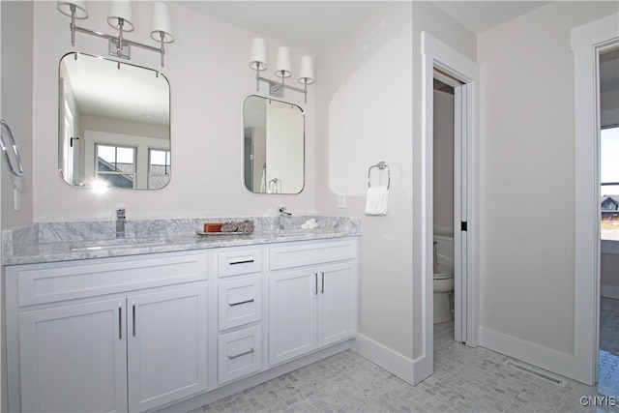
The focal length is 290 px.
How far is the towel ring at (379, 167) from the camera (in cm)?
200.6
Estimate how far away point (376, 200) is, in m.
1.97
